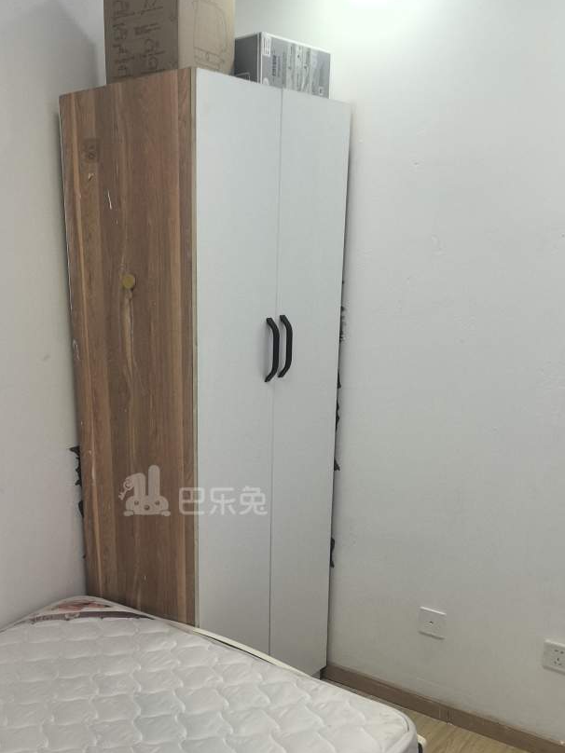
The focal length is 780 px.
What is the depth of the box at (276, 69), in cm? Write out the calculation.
Endpoints: (234, 51), (330, 75)
Real span ≈ 27.7 cm
Apparent span = √((330 − 234)² + (75 − 51)²) = 99 px
Depth = focal length × real span ÷ apparent span = 780 × 27.7 ÷ 99 = 218.2 cm
